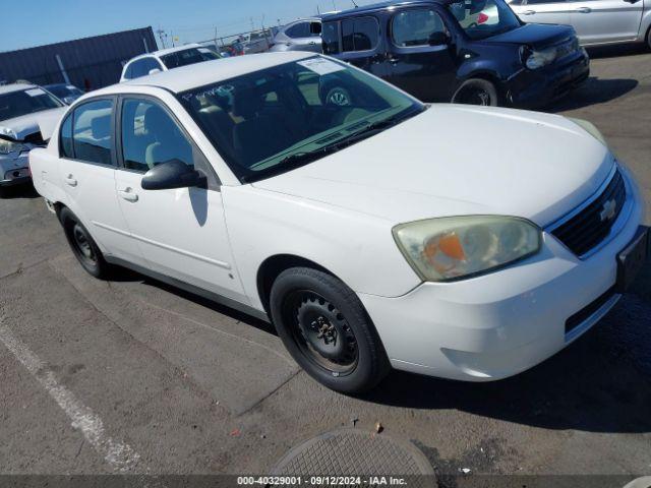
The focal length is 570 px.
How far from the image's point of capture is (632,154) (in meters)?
5.66

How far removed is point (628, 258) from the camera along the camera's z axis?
2.57 meters

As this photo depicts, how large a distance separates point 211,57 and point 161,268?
440 inches

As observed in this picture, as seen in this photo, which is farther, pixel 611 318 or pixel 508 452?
pixel 611 318

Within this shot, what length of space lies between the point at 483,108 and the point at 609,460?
2302mm

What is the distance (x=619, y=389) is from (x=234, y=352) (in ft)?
7.15

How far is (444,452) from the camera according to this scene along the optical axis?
2.58 meters

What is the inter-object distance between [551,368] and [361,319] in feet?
3.62

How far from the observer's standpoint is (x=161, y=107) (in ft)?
11.4

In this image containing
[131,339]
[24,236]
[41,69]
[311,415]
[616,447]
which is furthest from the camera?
[41,69]

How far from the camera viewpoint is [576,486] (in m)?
2.28

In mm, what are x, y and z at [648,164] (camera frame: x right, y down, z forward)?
(2996, -741, 5316)

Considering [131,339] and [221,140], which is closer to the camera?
[221,140]

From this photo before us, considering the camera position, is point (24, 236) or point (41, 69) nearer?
point (24, 236)

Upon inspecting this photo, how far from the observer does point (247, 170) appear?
308cm

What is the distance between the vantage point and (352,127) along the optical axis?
3.49 metres

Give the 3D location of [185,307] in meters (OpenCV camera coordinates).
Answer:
(-1.06, 0.48, 4.34)

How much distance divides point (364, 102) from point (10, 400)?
9.72 feet

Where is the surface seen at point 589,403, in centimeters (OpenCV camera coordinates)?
(124, 75, 270)

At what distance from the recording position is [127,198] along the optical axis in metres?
3.76

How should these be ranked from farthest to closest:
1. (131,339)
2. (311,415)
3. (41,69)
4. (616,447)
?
1. (41,69)
2. (131,339)
3. (311,415)
4. (616,447)

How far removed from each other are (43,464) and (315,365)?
150 cm

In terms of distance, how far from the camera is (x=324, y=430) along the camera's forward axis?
2.84 m
